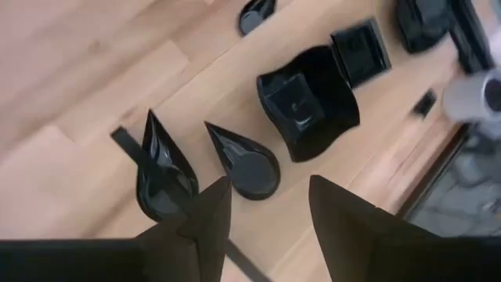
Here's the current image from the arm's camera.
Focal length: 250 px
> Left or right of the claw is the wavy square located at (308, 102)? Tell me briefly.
My answer: right.
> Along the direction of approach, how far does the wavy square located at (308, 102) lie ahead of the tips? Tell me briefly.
Looks like 14.1 centimetres.
